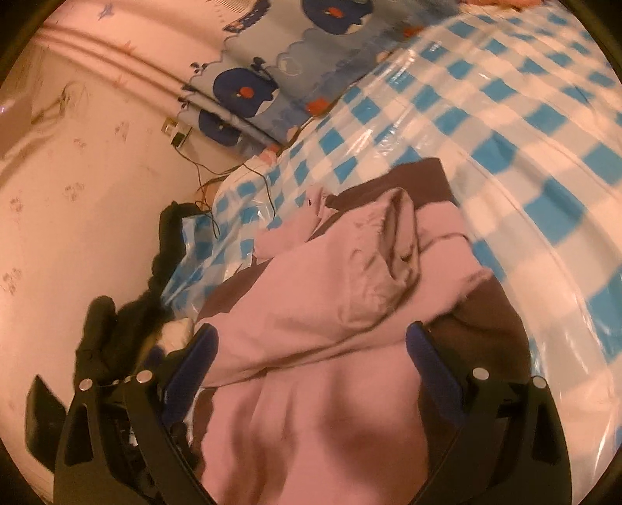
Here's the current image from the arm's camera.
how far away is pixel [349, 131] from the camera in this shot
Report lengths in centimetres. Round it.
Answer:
Maybe 47cm.
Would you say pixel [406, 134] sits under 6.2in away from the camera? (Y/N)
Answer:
N
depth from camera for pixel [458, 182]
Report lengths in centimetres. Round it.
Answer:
Somewhere near 24cm.
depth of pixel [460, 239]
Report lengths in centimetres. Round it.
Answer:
About 18cm from the camera.
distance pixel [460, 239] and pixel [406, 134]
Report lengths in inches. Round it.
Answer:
About 10in.
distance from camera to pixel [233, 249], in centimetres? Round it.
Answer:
I'd say 62cm.
